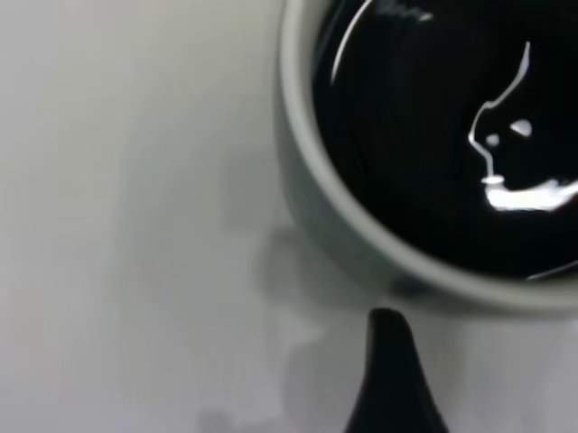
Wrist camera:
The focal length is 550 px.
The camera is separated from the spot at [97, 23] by 8.3 in.
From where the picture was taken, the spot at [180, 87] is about 8.0 in away.
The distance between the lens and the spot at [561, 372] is 7.1 in.
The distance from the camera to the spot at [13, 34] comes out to 8.4 in.
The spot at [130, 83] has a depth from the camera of 8.1 in.
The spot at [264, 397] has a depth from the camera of 7.5 in.
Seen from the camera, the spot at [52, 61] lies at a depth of 8.3 in.
